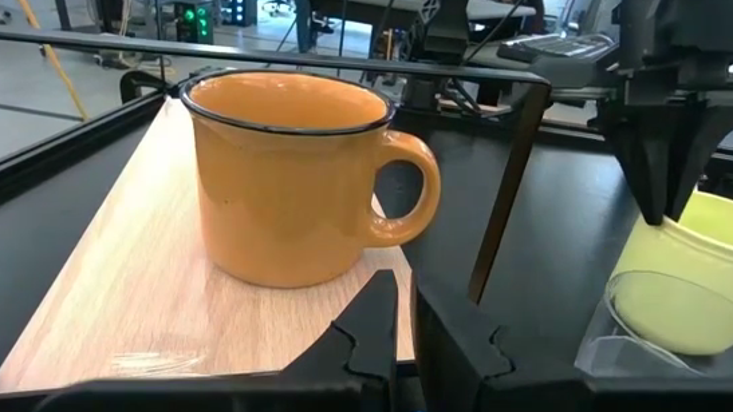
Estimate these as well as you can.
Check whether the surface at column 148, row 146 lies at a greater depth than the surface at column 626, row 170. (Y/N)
Y
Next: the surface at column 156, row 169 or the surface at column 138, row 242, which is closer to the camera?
surface at column 138, row 242
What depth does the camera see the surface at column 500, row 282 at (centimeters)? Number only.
33.8
